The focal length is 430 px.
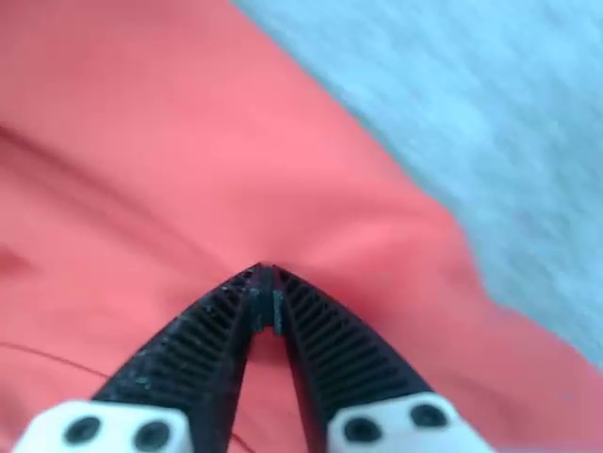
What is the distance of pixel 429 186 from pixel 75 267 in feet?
0.38

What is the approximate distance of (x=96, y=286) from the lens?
14.1 cm

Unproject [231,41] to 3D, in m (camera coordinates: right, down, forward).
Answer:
(-0.018, -0.050, 0.120)

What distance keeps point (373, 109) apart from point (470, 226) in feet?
0.17

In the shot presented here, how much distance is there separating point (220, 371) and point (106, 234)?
0.07m

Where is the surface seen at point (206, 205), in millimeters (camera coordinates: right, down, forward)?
(-27, -5, 132)

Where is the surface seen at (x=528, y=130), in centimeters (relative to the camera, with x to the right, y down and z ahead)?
(7.2, -2.8, 13.3)

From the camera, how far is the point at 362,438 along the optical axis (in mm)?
75

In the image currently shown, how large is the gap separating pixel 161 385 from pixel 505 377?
122 millimetres

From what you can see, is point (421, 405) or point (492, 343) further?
point (492, 343)

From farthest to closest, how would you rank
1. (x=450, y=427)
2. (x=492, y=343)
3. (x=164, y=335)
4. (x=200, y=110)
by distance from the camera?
1. (x=492, y=343)
2. (x=200, y=110)
3. (x=164, y=335)
4. (x=450, y=427)

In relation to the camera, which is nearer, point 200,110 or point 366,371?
point 366,371

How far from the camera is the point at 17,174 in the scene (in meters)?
0.13

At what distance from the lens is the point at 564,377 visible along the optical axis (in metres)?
0.15

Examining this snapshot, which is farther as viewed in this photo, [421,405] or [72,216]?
[72,216]

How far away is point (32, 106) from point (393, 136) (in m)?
0.11

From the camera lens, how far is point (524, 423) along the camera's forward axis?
0.15 m

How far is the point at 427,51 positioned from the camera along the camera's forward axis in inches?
4.95

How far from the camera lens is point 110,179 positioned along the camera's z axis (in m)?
0.13

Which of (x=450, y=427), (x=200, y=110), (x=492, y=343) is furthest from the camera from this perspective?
(x=492, y=343)

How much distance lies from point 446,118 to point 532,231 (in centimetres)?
4.9

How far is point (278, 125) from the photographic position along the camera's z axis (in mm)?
126

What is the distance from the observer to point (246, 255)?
138 mm
